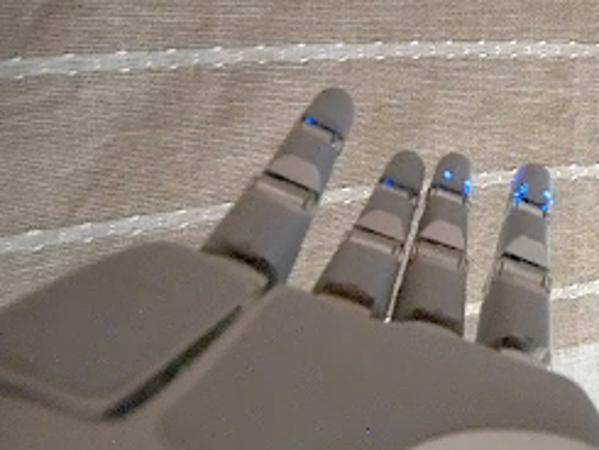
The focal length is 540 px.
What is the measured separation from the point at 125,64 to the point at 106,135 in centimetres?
4.9

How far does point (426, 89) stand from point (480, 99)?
50 mm

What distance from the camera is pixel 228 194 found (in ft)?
1.529

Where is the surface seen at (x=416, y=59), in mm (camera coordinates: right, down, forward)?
(97, -130, 455)

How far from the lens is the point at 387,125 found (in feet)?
1.511

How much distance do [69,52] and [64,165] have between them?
0.072m

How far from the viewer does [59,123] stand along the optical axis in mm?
459

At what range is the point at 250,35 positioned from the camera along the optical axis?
0.452 meters

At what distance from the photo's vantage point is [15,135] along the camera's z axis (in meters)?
0.460

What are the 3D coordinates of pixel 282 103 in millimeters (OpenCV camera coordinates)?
(-9, -89, 458)

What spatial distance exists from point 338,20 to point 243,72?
83 millimetres

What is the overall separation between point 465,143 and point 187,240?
23.2cm

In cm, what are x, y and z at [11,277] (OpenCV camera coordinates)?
(-18.2, 3.1, 47.0)

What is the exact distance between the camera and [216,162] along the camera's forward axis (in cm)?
46.3

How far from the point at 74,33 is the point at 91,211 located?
0.379 feet

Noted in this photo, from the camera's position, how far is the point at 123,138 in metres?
0.460

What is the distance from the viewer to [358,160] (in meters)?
0.464

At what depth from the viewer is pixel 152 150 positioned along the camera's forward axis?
0.462m
